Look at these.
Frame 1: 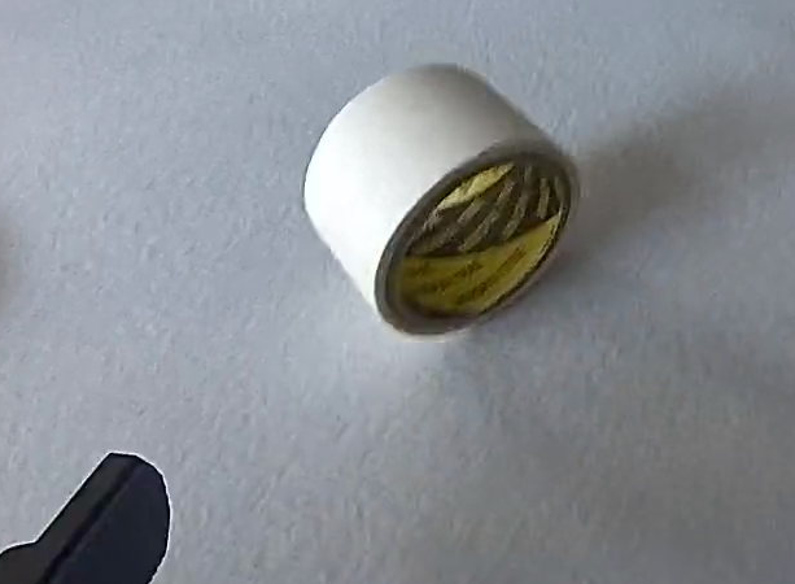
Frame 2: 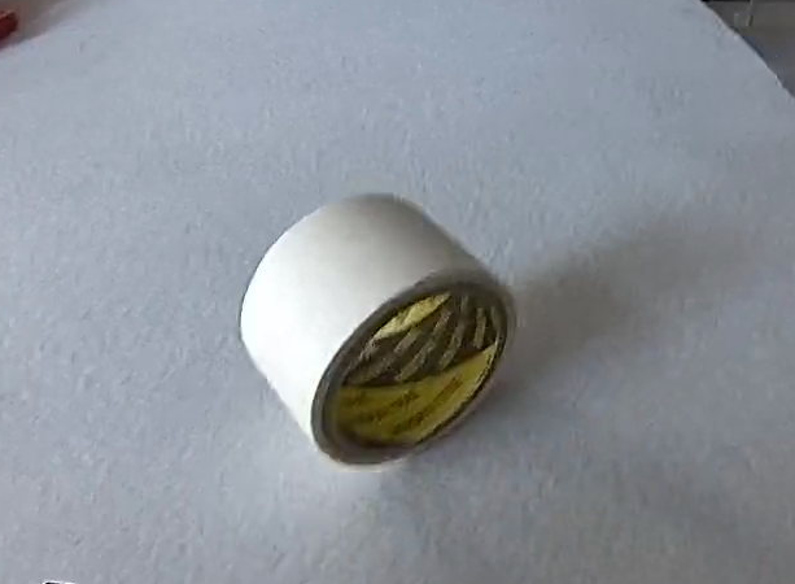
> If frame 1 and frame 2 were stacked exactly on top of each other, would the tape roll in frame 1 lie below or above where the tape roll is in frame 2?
Above
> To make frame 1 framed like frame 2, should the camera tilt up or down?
Up
